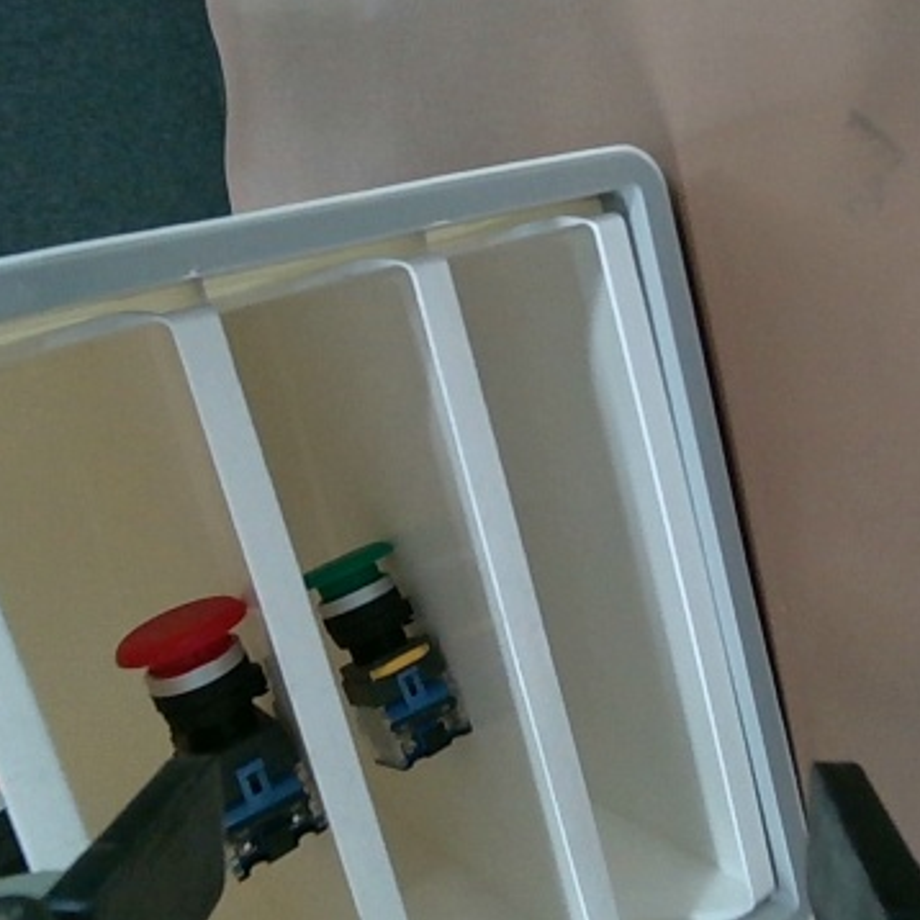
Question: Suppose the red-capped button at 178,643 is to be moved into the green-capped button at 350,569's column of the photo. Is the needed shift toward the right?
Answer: Yes

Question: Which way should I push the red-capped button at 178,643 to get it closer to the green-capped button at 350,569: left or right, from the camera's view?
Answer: Right

